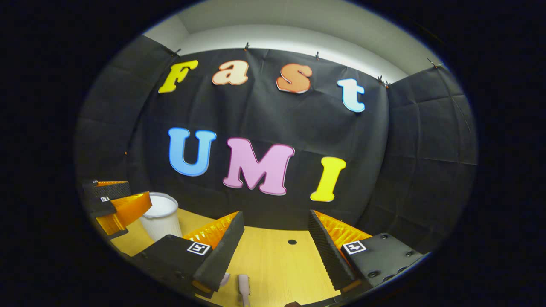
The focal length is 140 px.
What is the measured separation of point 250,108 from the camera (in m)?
0.645

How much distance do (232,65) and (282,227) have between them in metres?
1.171

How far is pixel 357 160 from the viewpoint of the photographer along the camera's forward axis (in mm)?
707

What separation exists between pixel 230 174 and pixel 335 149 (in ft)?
1.914

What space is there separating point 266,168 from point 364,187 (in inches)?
25.50

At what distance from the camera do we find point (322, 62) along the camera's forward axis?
0.634 meters

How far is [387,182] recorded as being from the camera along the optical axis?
0.640 metres

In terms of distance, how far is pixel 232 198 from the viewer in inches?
27.88

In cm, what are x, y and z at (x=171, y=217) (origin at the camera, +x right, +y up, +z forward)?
(-39.9, -26.8, 36.9)

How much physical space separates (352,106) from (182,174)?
43.69 inches

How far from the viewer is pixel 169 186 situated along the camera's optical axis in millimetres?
687

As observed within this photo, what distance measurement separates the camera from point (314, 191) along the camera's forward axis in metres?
0.715

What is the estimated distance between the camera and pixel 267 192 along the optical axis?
69.8 centimetres

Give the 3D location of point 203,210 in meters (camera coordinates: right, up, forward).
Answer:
(-0.444, -0.384, 0.719)

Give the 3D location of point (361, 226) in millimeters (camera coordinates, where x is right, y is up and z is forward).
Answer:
(633, -575, 716)

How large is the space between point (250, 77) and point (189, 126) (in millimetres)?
458

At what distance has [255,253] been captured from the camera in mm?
488

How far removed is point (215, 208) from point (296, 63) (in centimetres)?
111.2
